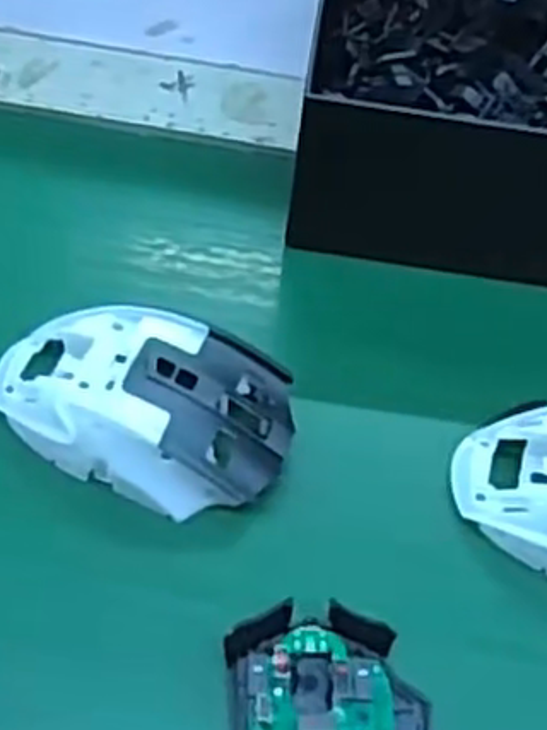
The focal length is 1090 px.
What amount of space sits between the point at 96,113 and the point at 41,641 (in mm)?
257

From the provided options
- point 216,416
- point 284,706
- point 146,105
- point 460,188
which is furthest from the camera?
point 146,105

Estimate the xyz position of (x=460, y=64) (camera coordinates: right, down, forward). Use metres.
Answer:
(0.081, -0.130, 0.467)

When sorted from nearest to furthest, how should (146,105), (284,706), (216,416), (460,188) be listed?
(284,706) → (216,416) → (460,188) → (146,105)

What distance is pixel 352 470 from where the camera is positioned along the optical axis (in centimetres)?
41.4

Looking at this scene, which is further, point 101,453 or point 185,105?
point 185,105

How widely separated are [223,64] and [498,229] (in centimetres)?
17.5

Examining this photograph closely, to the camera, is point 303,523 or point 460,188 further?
point 460,188

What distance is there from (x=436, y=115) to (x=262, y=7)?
7.15 inches

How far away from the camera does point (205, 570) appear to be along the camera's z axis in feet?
1.287

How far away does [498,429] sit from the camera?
418 millimetres

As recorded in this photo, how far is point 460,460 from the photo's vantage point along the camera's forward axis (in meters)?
0.417

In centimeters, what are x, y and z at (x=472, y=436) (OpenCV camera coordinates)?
(7.6, 2.7, 42.1)

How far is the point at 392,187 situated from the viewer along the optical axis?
0.446m

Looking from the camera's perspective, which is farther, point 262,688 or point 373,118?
point 373,118

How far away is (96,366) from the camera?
400 millimetres

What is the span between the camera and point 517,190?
44.9cm

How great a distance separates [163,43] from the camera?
547 mm

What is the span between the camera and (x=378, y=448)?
41.8cm

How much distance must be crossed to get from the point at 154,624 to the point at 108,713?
0.033 m

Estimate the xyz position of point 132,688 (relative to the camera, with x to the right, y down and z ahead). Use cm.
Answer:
(-4.7, 10.7, 36.8)

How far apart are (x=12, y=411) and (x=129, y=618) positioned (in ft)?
0.297

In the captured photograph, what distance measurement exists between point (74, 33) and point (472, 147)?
0.229 metres
